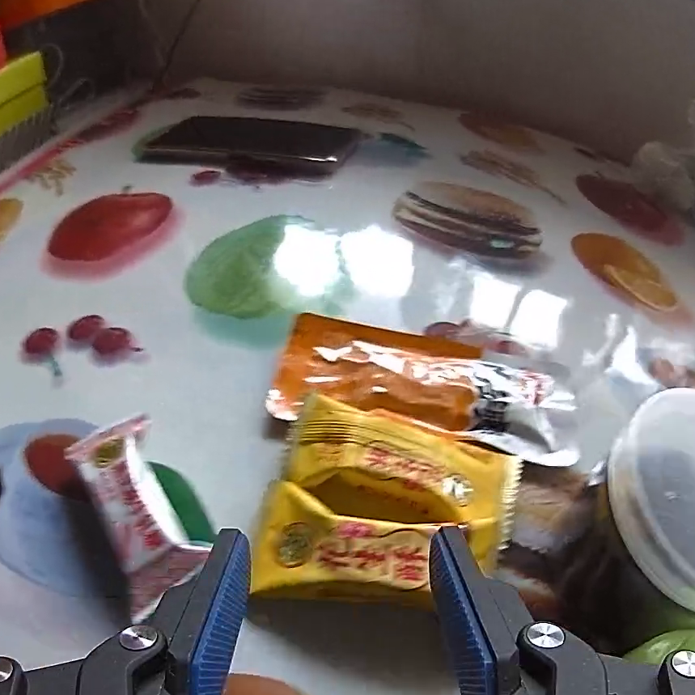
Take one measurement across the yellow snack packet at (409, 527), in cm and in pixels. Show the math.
Real span ≈ 7.7 cm
Endpoints: (270, 490), (498, 551)
Apparent span = √((498 − 270)² + (551 − 490)²) = 236 px
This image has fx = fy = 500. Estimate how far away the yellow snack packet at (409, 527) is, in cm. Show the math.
Depth = focal length × real span / apparent span = 500 × 7.7 / 236 = 16.3 cm
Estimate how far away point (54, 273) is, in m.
0.25
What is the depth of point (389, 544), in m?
0.14
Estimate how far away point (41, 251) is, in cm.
26.2
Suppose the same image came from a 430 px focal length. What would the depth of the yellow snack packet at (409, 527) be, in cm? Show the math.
Depth = focal length × real span / apparent span = 430 × 7.7 / 236 = 14.0 cm
